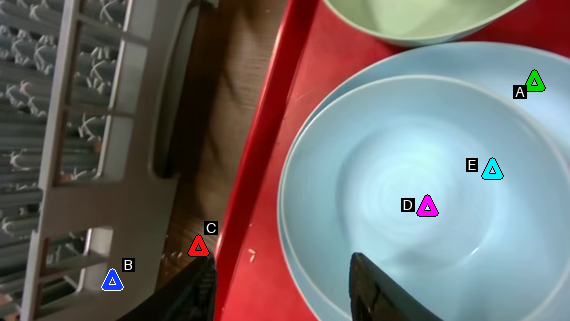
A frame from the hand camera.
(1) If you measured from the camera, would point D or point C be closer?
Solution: point D
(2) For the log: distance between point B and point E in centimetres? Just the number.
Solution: 27.6
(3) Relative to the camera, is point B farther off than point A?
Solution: yes
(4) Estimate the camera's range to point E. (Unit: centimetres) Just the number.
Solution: 15.4
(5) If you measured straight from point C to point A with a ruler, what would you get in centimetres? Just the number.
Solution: 25.2
